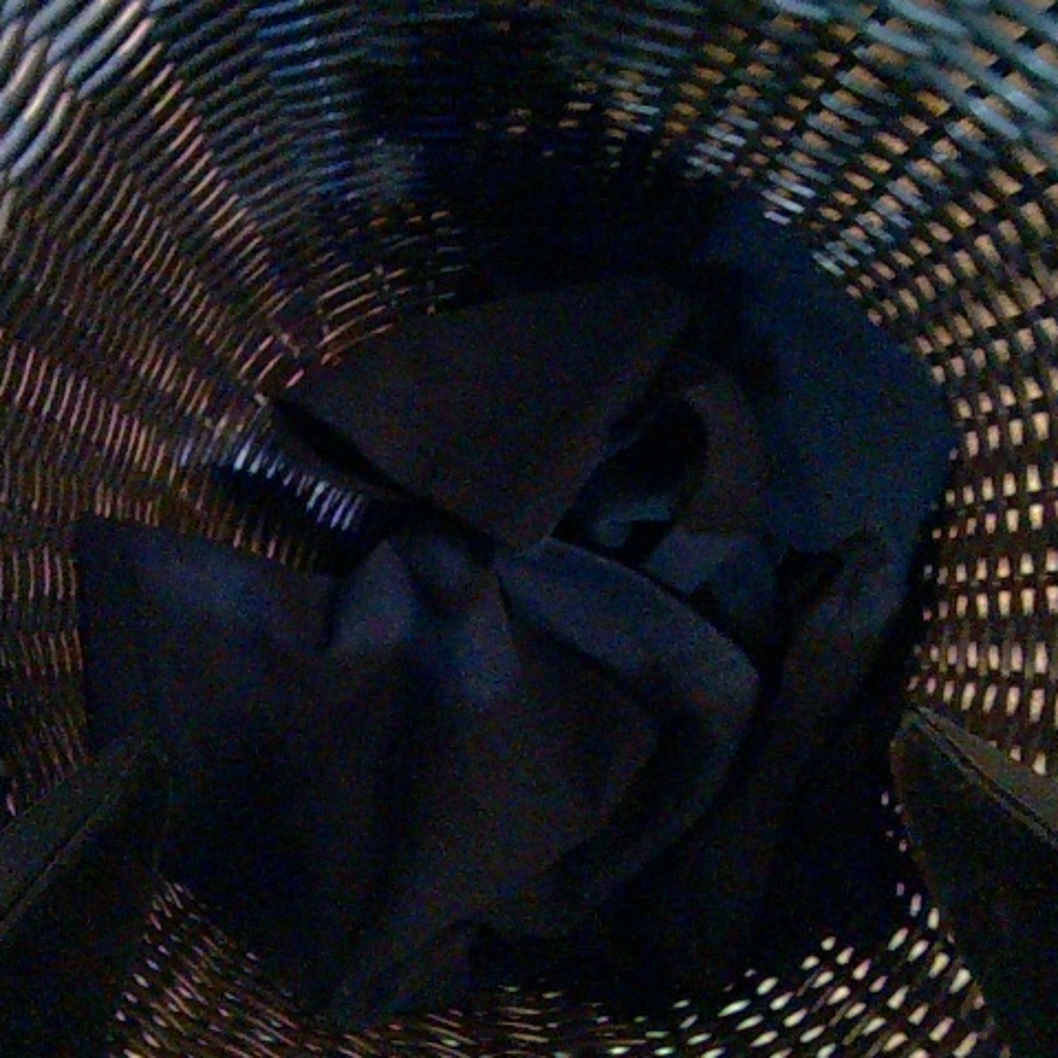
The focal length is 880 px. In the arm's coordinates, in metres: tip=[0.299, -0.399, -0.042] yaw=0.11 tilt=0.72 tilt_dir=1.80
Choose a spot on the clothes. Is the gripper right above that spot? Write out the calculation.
Clothes: at (505, 664)
Going straight down, the gripper lands at: (521, 716)
Gap right in the image ≈ -0.005 m
Gap up in the image ≈ 0.017 m
Image right, in the arm's axes = (cos(yaw), sin(yaw)) = (cos(0.11), sin(0.11)) = (0.994, 0.110)
Image up, in the arm's axes = (-sin(yaw), cos(yaw)) = (-0.110, 0.994)
Move = gap right · image right + gap up · image up = -0.005 · (0.994, 0.110) + 0.017 · (-0.110, 0.994) = (-0.007, 0.016) m
Goal = tip + move = (0.299, -0.399) + (-0.007, 0.016) = (0.292, -0.383) m
Length of the move = √((-0.007)² + 0.016²) = 0.017 m
Lined up (within 0.02 m)? 0.017 < 0.02, so yes
